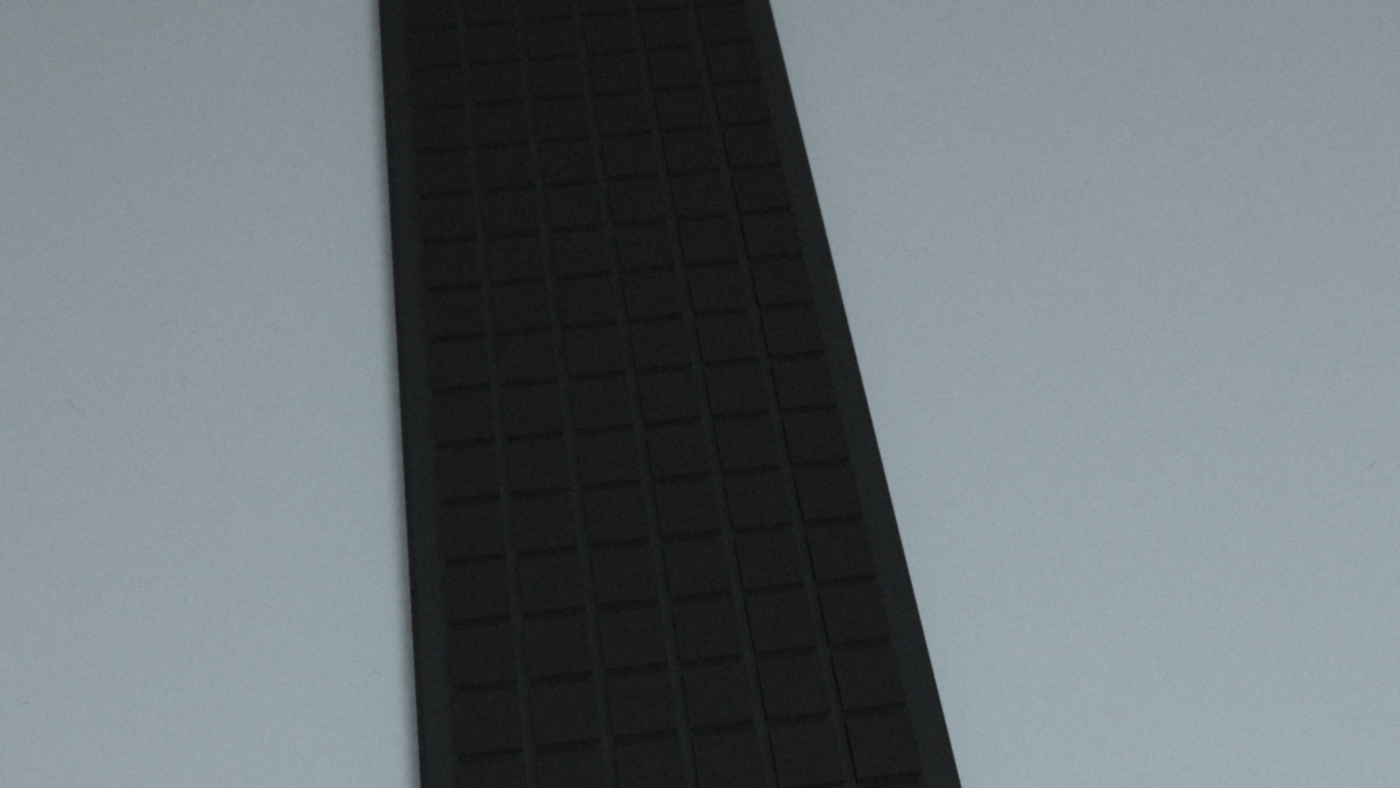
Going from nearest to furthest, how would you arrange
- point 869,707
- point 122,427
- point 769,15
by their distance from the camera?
1. point 869,707
2. point 122,427
3. point 769,15

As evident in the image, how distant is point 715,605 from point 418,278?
14.3 cm

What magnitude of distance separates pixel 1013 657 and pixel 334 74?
300 mm

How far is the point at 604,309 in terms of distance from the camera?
1.820 ft

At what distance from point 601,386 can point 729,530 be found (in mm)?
58

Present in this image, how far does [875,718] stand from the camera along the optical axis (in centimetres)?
47.4

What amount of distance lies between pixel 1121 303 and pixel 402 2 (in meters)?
0.26

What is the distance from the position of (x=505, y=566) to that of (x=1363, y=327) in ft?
0.88

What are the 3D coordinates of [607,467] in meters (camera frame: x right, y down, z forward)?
(-0.025, 0.020, 0.520)

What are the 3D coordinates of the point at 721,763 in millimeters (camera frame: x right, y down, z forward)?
(5, 89, 466)

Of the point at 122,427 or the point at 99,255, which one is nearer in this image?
the point at 122,427

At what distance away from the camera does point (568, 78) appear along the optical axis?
615 mm

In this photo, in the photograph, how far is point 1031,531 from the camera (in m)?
0.53

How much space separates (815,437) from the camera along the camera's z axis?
1.730ft

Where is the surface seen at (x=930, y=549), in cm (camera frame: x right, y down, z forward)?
(6.3, 4.2, 52.5)

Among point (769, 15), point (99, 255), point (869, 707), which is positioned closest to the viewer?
point (869, 707)

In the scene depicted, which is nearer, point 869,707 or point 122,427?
point 869,707

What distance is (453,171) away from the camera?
58.9 cm

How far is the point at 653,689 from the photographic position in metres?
0.48

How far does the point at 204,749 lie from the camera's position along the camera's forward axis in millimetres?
485

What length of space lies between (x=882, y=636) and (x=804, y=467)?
0.190 ft

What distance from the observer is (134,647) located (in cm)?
50.3

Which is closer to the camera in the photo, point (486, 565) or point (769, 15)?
point (486, 565)
